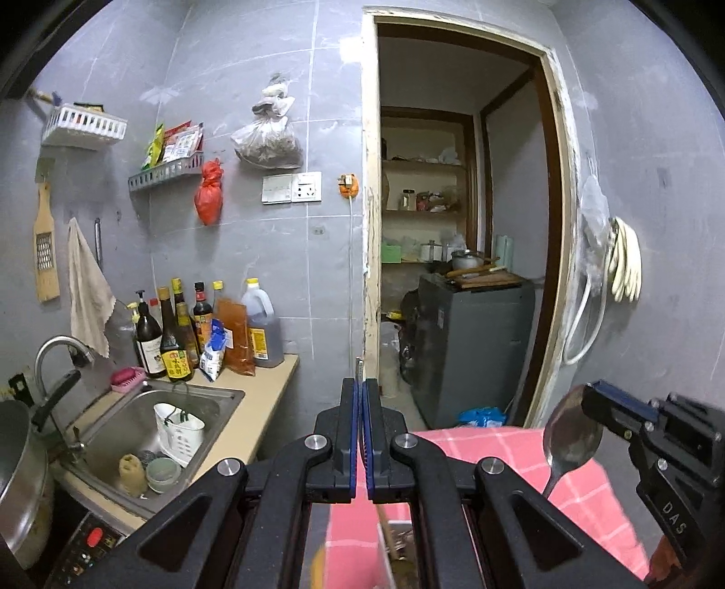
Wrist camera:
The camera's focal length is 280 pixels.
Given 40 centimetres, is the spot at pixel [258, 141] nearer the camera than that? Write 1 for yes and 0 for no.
0
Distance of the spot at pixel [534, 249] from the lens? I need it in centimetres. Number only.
119.9
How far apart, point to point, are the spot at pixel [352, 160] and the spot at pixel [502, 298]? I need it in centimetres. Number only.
90.8
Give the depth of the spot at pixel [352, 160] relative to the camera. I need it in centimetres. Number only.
68.3
